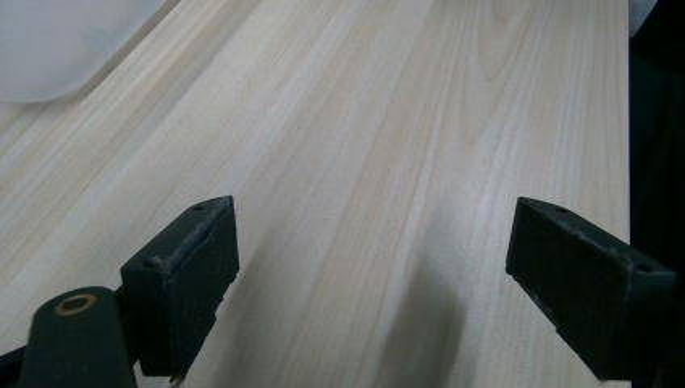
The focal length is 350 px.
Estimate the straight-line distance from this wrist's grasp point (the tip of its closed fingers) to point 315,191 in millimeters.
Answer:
26

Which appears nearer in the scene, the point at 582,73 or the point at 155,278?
the point at 155,278

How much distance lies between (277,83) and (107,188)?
74mm

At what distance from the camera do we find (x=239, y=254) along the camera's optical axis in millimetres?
115

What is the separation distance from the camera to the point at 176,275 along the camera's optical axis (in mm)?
63

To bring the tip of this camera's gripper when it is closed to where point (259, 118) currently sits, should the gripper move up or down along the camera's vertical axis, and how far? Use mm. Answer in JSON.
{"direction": "up", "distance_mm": 37}

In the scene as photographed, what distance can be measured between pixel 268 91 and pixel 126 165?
60 millimetres

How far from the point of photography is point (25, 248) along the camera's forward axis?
107 millimetres

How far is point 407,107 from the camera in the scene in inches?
5.88

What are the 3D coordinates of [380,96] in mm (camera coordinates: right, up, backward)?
(16, 42, -150)

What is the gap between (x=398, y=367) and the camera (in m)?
0.11

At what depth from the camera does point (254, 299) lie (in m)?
0.11

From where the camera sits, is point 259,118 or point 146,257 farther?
point 259,118

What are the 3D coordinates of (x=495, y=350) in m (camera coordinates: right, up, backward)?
(0.049, -0.050, -0.112)

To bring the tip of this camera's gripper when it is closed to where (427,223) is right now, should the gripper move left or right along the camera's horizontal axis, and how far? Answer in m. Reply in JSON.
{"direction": "right", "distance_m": 0.021}

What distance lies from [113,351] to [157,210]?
77mm

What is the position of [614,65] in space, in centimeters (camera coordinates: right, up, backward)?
(13.9, 6.6, -17.8)

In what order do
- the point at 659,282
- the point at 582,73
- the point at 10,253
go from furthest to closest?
the point at 582,73
the point at 10,253
the point at 659,282

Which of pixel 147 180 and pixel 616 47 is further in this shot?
pixel 616 47

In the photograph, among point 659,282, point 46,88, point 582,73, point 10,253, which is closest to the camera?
point 659,282

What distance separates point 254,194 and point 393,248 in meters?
0.05

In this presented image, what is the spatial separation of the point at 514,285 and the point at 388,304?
0.05 m

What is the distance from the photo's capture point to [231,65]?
147mm

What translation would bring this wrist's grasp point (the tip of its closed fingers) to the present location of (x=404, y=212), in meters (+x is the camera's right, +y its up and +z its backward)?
(0.013, 0.001, -0.015)

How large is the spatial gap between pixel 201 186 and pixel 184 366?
0.225ft

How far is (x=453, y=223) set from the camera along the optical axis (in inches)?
5.09

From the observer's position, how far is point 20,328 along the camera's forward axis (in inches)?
3.74
